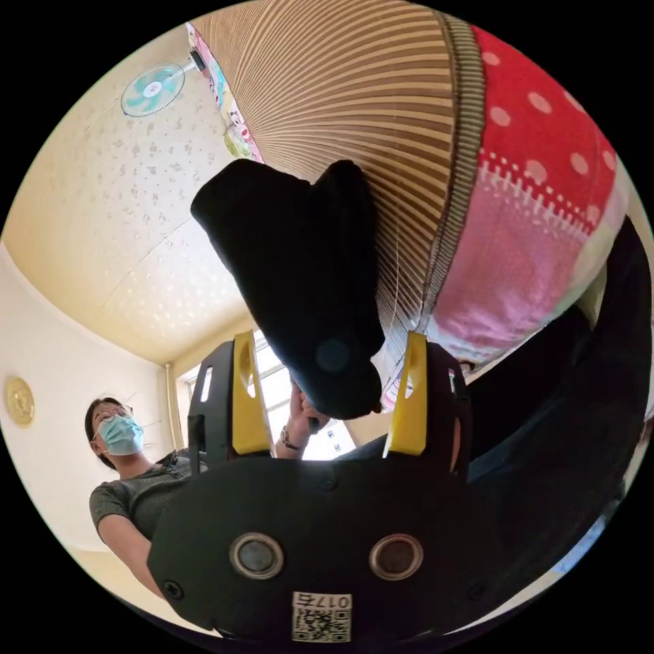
In this picture, how far from the camera is pixel [402, 224]? Tell me briefly.
Answer:
In this image, the depth of pixel [402, 224] is roughly 97 mm.
Distance, pixel [400, 275] to pixel [481, 251]? Tell me briefly.
Answer:
A string stretched from pixel [400, 275] to pixel [481, 251] would measure 73 mm.
Say which is more distant from the camera: pixel [400, 275] or pixel [399, 439]. Tell me briefly.
Answer:
From the camera's viewpoint, the farther of pixel [400, 275] and pixel [399, 439] is pixel [400, 275].
I need to know which of pixel [400, 296] and pixel [481, 251] is farther from the camera. Tell me briefly.
Answer:
Comparing pixel [400, 296] with pixel [481, 251], the object at greater depth is pixel [400, 296].
Which sits closer to the camera, pixel [437, 241] or pixel [419, 302], in this frame? Tell me briefly.
Answer:
Of pixel [437, 241] and pixel [419, 302], the one in front from the camera's view is pixel [437, 241].
Distance from pixel [399, 439] to pixel [437, 241]? Tell me briefly.
Answer:
In the real scene, pixel [437, 241] and pixel [399, 439] are separated by 91 mm, point to point.
How far does pixel [400, 296] sit from pixel [402, 224]? Tell me briefly.
Answer:
Going straight from pixel [402, 224] to pixel [400, 296] covers 62 mm.
